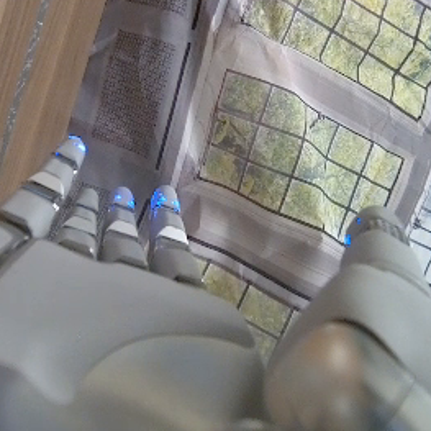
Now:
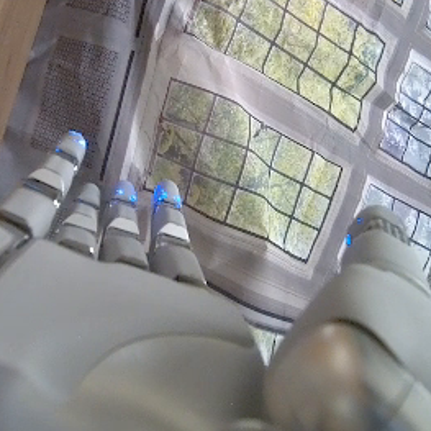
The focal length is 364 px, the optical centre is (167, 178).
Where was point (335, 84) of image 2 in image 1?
[398, 71]
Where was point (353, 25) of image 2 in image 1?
[419, 9]
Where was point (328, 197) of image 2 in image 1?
[387, 189]
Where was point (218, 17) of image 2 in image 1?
[276, 6]
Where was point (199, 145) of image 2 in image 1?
[254, 135]
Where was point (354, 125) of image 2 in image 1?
[418, 114]
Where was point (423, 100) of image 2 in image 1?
out of view
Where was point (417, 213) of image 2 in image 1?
out of view
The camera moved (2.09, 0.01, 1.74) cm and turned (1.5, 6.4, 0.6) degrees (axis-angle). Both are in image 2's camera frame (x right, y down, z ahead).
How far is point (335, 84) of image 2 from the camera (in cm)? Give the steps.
Same point in image 1: (398, 71)
Lens distortion: small, but non-square pixels can throw off triangulation
Depth ~ 61.1 cm
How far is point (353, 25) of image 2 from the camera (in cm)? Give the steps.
Same point in image 1: (419, 9)
Lens distortion: small, but non-square pixels can throw off triangulation
Depth ~ 61.1 cm
